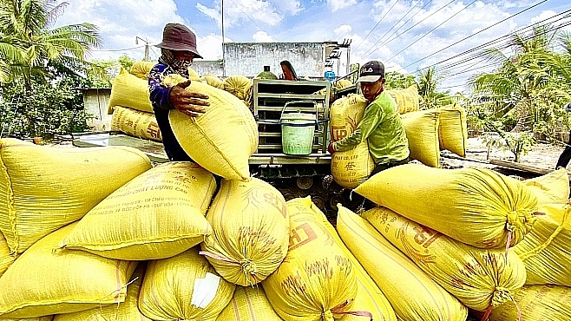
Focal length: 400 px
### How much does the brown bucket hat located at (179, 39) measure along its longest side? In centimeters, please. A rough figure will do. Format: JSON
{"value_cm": 31}

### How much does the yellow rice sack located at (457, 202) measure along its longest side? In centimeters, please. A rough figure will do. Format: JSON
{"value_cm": 96}

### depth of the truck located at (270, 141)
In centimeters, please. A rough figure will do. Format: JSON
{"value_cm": 415}

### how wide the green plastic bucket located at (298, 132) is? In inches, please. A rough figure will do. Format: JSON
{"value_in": 12}

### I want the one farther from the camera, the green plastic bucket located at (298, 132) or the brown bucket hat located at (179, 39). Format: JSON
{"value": "green plastic bucket"}

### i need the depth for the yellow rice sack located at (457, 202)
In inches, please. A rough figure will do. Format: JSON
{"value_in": 85}

